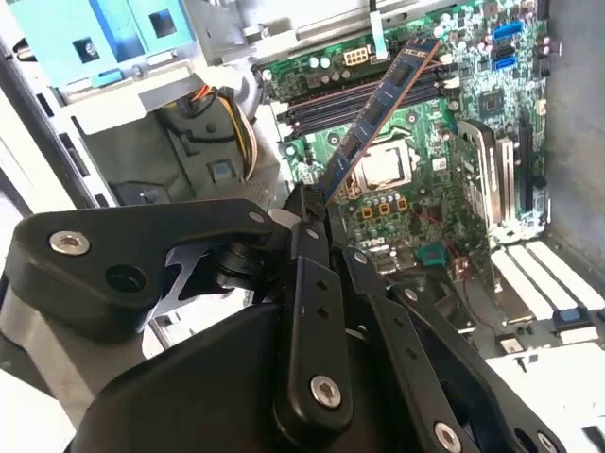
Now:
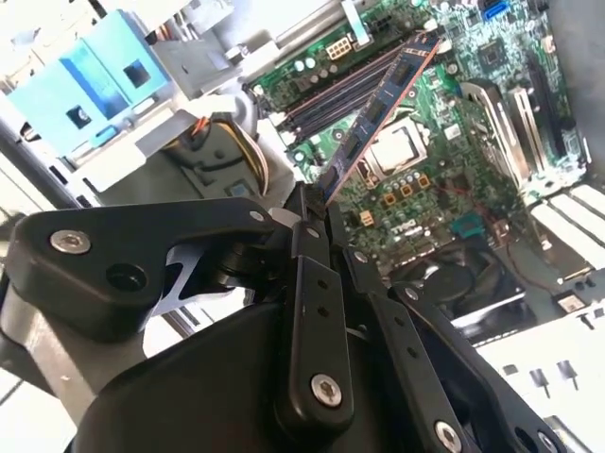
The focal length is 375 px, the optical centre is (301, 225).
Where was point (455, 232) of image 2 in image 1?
[418, 258]
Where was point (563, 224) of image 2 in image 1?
[515, 272]
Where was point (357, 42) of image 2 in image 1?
[375, 56]
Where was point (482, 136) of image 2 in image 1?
[467, 175]
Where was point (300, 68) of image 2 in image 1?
[313, 65]
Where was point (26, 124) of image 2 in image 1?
[24, 41]
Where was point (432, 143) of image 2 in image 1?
[418, 170]
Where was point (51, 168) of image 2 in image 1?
[39, 96]
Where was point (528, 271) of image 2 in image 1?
[478, 308]
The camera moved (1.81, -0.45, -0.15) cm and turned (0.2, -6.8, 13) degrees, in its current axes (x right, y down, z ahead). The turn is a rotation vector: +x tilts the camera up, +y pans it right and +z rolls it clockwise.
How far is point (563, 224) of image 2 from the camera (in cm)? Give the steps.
Match in image 1: (515, 272)
Lens distortion: small
Corrected for the turn = (515, 272) rotated by (-0.2, 6.8, -13) degrees = (584, 219)
Disparity in x = 584 - 563 = 21 px
Pixels from centre = 584 - 301 = 283 px
Depth = (focal length * move right - pixels from centre * move ahead) / disparity = (375 * 1.81 - 283 * (-0.15)) / 21 = (678.75 - (-42.45)) / 21 = 721.2 / 21 = 34.3 cm
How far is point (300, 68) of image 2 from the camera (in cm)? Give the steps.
Match in image 1: (313, 65)
Lens distortion: small
Corrected for the turn = (313, 65) rotated by (-0.2, 6.8, -13) degrees = (321, 62)
Disparity in x = 321 - 300 = 21 px
Pixels from centre = 321 - 301 = 20 px
Depth = (focal length * move right - pixels from centre * move ahead) / disparity = (375 * 1.81 - 20 * (-0.15)) / 21 = (678.75 - (-3)) / 21 = 681.75 / 21 = 32.5 cm
